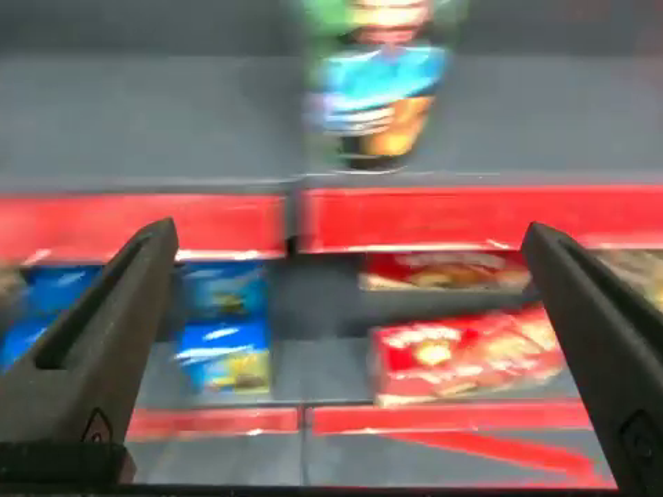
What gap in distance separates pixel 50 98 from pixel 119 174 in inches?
3.72

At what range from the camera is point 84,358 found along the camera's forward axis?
7.6 centimetres

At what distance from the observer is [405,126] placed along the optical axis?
0.884 feet

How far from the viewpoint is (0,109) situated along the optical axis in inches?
11.56

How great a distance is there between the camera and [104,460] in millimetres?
61

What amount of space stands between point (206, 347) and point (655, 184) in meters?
0.454

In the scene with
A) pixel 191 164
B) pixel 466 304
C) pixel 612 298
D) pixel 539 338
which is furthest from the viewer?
pixel 466 304

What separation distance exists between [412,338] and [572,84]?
33.8 centimetres

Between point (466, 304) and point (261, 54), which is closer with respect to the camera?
point (261, 54)

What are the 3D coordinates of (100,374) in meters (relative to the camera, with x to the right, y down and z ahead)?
(-0.040, 0.022, 0.077)

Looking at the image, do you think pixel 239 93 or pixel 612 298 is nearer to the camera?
pixel 612 298

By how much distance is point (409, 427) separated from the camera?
62.7cm

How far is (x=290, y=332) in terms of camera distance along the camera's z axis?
26.75 inches

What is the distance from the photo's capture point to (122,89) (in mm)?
309

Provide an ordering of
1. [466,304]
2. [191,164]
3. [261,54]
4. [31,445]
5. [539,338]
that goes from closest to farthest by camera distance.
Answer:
1. [31,445]
2. [191,164]
3. [261,54]
4. [539,338]
5. [466,304]

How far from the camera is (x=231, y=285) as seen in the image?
60.3cm

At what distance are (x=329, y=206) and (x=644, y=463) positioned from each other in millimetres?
227

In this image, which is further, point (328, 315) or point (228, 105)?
point (328, 315)

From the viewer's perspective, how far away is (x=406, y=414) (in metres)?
0.631

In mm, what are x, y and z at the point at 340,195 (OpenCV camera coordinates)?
(6, -34, 286)

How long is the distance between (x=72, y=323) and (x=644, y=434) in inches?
4.05

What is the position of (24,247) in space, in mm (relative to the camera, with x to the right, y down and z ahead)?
(-196, 0, 281)

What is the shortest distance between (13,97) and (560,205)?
0.376 m
